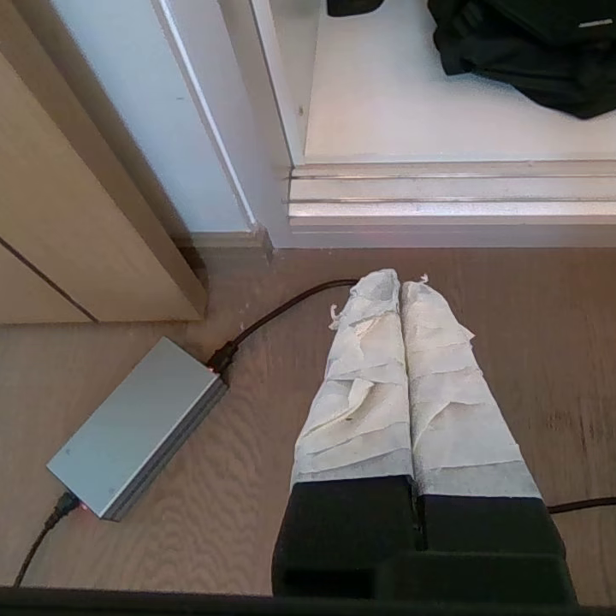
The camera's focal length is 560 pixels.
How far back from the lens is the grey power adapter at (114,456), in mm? 648
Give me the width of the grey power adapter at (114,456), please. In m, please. 0.107
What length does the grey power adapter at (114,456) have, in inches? 8.1
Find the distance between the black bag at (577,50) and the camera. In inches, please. 30.0
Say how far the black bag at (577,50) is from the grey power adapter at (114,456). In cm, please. 80.5
